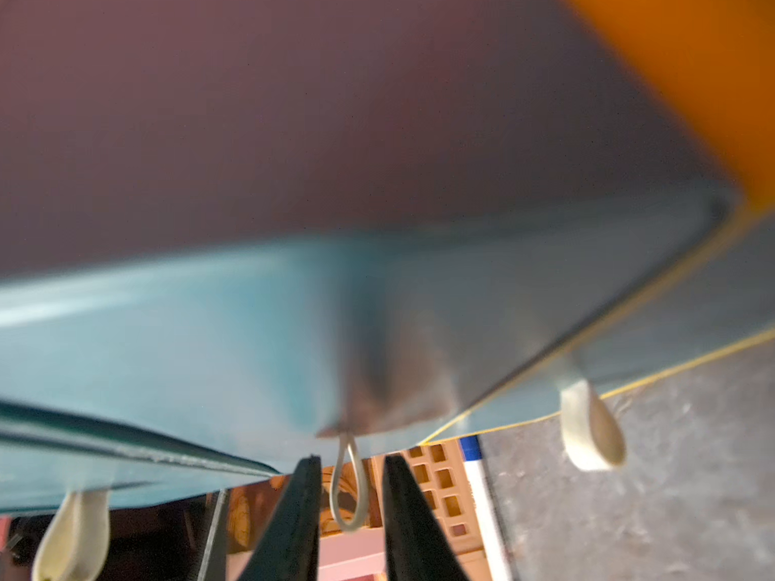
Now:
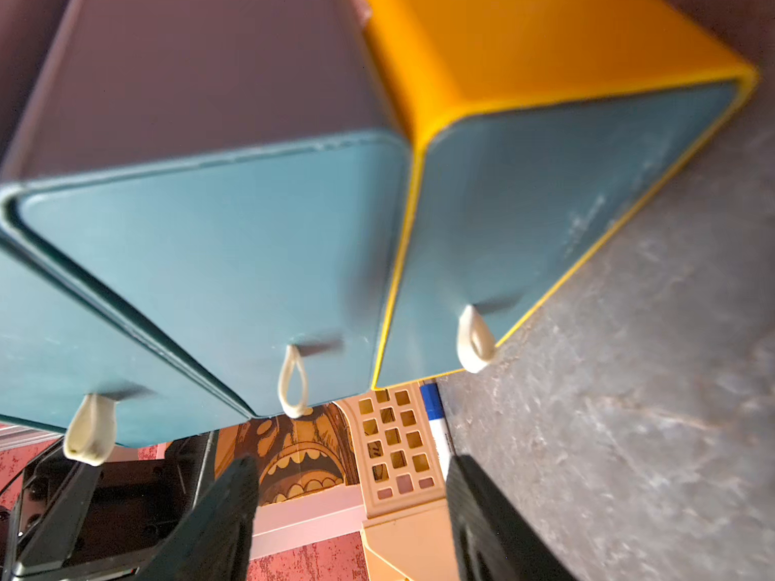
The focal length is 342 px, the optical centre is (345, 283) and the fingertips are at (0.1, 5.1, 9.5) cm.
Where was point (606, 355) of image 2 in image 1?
out of view
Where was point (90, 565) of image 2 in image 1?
out of view
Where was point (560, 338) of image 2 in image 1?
[695, 422]
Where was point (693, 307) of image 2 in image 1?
out of view
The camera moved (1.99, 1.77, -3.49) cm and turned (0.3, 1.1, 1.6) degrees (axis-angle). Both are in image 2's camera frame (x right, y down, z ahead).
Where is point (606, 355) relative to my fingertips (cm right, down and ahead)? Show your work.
Match in image 1: out of view, so can't triangulate
Estimated depth ≈ 12.6 cm
Right of the camera ≈ 9.7 cm
Down from the camera ≈ 2.5 cm
From the fingertips = (right, down, depth) - fingertips = (9.7, 2.5, 12.6) - (0.1, 5.1, 9.5) = (9.6, -2.6, 3.1) cm
Is that point where the fingertips would close? no
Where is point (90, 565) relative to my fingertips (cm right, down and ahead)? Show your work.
Match in image 1: out of view, so can't triangulate
Estimated depth ≈ 19.0 cm
Right of the camera ≈ -14.2 cm
Down from the camera ≈ 14.7 cm
From the fingertips = (right, down, depth) - fingertips = (-14.2, 14.7, 19.0) - (0.1, 5.1, 9.5) = (-14.3, 9.6, 9.5) cm
Is that point where the fingertips would close? no
